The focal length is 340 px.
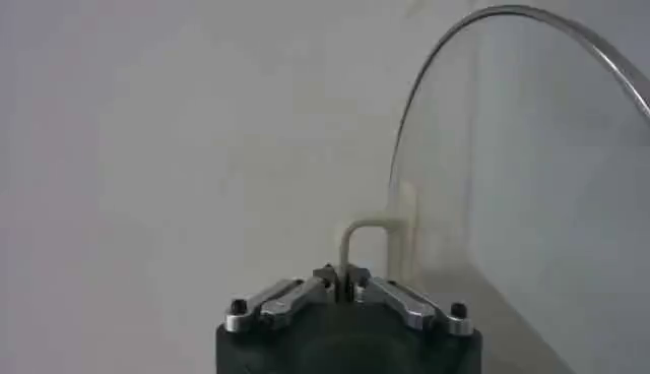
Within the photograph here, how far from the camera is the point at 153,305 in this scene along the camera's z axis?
51.6 centimetres

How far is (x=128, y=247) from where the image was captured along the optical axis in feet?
1.668

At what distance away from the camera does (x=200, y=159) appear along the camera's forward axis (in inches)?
19.19

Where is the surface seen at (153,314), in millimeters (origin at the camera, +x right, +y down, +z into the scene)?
(-262, 197, 517)

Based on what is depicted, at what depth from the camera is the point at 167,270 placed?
0.509 m

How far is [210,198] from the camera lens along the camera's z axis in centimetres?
49.3

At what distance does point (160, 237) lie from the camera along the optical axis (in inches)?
19.85

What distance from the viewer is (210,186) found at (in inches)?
19.34

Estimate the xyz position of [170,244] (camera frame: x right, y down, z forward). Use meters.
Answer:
(-0.231, 0.086, 0.505)

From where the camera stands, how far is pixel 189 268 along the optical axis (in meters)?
0.507

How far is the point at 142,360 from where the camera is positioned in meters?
0.523

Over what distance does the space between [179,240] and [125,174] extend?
4.98 inches

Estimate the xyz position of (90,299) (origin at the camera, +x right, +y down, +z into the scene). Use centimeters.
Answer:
(-36.3, 17.5, 52.0)
